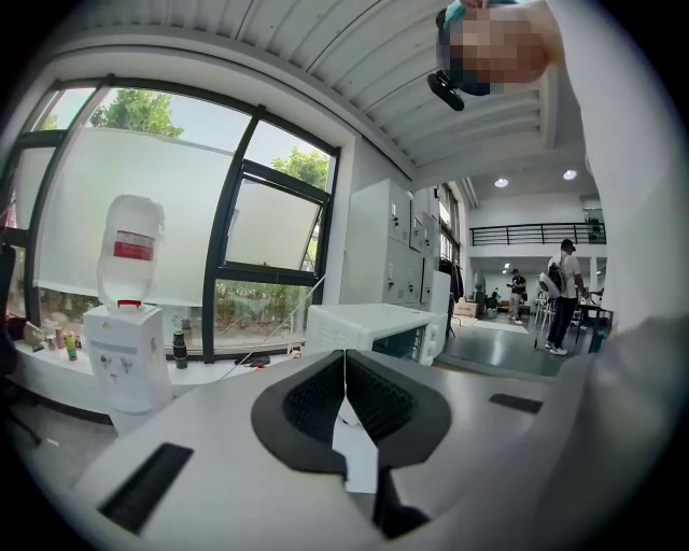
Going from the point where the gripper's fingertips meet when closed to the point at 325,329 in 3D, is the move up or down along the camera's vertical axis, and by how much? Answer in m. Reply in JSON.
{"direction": "down", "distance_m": 0.098}

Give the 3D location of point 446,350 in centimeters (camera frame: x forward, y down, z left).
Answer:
(182.6, 103.9, -138.1)

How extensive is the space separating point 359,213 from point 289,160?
34.51 inches

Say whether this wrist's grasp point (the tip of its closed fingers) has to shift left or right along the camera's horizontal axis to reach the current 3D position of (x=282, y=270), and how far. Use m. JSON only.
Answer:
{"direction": "left", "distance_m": 0.506}

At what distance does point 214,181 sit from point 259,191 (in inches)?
15.16

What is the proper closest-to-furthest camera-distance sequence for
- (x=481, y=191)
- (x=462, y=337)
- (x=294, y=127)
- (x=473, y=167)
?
(x=294, y=127) → (x=473, y=167) → (x=462, y=337) → (x=481, y=191)

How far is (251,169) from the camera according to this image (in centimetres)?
106.4

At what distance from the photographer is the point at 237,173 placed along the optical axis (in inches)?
38.67

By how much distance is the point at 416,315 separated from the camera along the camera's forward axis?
50.6cm

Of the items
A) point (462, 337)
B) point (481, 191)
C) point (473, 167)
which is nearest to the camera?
point (473, 167)

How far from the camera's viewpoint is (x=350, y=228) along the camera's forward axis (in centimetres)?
132.2

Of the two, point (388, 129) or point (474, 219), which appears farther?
point (474, 219)

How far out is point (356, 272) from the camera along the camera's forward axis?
120.0 centimetres

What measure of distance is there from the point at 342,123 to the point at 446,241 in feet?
14.69

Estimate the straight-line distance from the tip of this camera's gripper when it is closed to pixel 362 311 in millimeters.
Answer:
409

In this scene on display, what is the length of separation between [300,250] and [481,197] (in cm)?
823.2

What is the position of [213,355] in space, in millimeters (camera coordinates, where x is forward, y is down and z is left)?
(910, 600, 922)

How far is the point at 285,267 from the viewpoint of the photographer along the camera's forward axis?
5.130 feet

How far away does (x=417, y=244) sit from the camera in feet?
4.28

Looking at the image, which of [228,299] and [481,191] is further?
[481,191]

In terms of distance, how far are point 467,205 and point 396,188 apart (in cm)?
729.8

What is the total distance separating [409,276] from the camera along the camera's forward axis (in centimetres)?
122.9

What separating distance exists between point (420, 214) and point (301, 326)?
1.57m

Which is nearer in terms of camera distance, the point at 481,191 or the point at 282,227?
the point at 282,227

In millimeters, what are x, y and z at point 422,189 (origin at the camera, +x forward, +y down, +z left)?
(2540, -1470, -1425)

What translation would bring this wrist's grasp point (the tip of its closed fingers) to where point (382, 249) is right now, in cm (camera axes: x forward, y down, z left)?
(93.2, -20.7, -25.7)

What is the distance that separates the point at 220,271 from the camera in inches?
38.50
